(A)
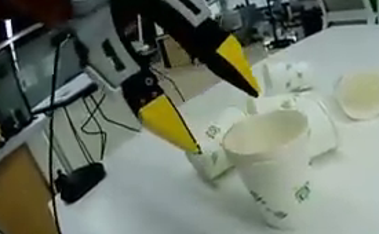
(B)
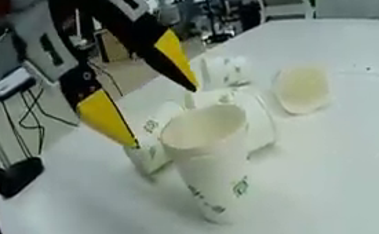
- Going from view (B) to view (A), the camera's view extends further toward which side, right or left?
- left
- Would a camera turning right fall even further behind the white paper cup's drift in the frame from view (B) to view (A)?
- no
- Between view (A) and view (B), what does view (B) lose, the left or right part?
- left
